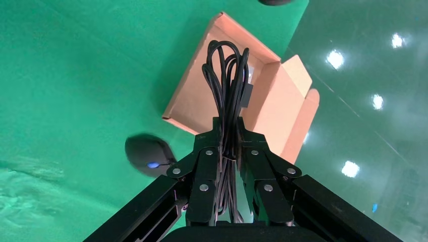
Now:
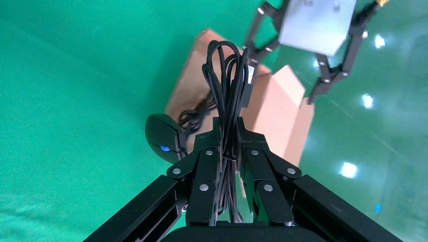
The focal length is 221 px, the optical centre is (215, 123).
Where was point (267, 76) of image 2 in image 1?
[276, 65]
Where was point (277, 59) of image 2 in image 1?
[288, 47]
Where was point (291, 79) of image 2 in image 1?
[299, 70]
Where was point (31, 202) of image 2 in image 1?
[46, 166]
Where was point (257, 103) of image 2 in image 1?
[263, 92]
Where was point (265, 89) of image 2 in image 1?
[272, 80]
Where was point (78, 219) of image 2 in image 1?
[88, 186]
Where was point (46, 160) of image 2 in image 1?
[61, 129]
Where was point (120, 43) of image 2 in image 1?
[136, 23]
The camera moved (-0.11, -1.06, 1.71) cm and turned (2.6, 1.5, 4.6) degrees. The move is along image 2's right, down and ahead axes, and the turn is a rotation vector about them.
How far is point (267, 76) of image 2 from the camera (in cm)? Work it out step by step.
Match in image 1: (276, 65)
Lens distortion: small
Without the rotation = (276, 65) rotated by (-2.6, -1.5, -4.6) degrees = (265, 72)
Shift in y = 72 - 76 = -4 px, too small to triangulate
Estimated depth ≈ 51.2 cm
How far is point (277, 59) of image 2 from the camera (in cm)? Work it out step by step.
Match in image 1: (288, 47)
Lens distortion: small
Without the rotation = (288, 47) rotated by (-2.6, -1.5, -4.6) degrees = (275, 53)
Shift in y = 53 - 59 = -6 px, too small to triangulate
Estimated depth ≈ 59.0 cm
